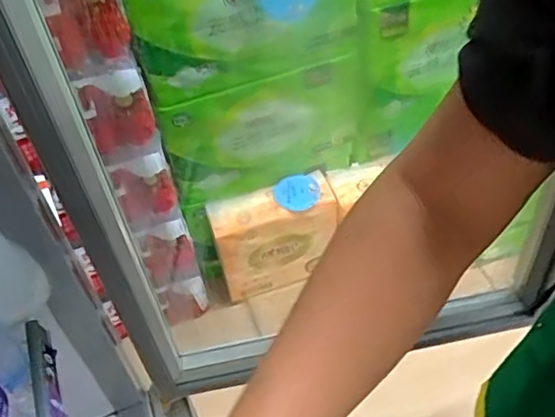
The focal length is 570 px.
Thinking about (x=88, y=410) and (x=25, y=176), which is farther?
(x=88, y=410)

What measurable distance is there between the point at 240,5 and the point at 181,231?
1.505 feet

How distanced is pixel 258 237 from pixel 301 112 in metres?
0.272

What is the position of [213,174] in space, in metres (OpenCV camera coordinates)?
(-0.132, -0.071, 1.181)

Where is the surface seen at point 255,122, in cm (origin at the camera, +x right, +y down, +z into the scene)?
(-4.4, -17.1, 112.2)

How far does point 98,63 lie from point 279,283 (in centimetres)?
62.7

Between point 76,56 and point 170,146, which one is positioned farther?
point 170,146

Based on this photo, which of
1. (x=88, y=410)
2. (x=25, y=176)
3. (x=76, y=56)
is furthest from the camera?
(x=76, y=56)

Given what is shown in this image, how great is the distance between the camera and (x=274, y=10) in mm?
947

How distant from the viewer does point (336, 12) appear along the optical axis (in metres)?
1.010

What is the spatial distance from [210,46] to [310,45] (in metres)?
0.191

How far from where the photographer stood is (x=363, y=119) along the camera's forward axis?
1244 millimetres

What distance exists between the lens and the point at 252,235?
118.3 centimetres

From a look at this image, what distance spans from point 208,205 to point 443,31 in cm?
58.4

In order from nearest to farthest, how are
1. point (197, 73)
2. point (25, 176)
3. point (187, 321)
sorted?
point (25, 176), point (197, 73), point (187, 321)

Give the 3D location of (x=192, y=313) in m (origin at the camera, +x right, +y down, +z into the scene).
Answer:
(-0.193, 0.237, 1.297)

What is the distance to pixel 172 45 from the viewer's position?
957 mm

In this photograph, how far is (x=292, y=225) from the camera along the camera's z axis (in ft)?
3.912

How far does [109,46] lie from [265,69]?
299 millimetres

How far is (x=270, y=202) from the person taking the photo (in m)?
1.192

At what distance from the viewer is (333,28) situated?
1036 mm

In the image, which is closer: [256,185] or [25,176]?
[25,176]

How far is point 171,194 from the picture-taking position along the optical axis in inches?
41.63
